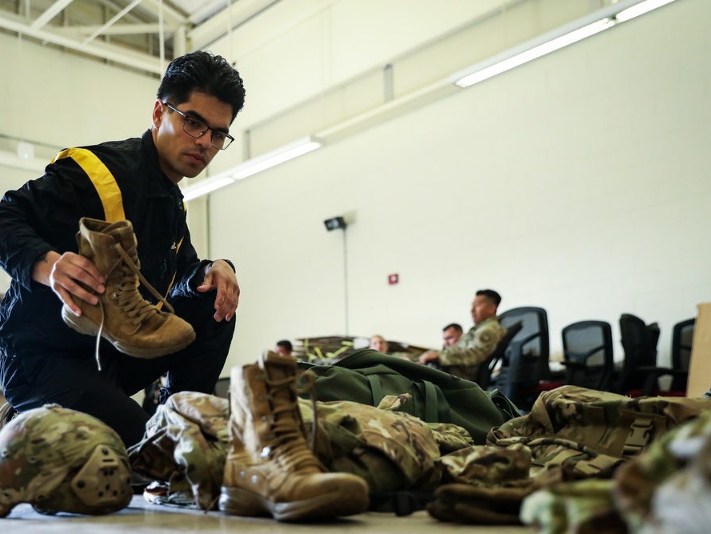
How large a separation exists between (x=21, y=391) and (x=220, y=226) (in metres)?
8.36

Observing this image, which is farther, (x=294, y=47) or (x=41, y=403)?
(x=294, y=47)

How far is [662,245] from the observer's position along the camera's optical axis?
19.7 feet

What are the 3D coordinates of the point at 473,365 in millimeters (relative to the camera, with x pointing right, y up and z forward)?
(846, -708, 5707)

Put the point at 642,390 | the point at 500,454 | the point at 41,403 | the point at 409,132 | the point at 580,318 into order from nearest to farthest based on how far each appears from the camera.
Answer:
1. the point at 500,454
2. the point at 41,403
3. the point at 642,390
4. the point at 580,318
5. the point at 409,132

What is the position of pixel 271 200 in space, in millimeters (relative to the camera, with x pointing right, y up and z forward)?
(-1026, 811, 9700)

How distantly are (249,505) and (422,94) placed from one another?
6775 millimetres

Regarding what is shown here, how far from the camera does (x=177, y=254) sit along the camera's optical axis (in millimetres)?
2604

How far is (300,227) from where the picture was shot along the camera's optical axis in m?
9.22

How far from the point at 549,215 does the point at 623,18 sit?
2057mm

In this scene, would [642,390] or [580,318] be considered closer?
[642,390]

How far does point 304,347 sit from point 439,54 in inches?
124

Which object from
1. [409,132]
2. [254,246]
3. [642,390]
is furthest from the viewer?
[254,246]

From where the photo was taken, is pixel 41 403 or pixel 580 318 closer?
pixel 41 403

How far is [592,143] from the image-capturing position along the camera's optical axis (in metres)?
6.58

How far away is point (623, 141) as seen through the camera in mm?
6354

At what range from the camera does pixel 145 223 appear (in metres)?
2.30

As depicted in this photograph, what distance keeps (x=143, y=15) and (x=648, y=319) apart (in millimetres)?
7348

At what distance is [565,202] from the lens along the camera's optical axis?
22.0 ft

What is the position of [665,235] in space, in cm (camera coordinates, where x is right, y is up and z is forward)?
(235, 24, 599)

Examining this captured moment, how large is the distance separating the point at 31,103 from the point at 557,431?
8808mm

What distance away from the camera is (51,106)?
944 centimetres

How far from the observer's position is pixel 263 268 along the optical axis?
9708 mm
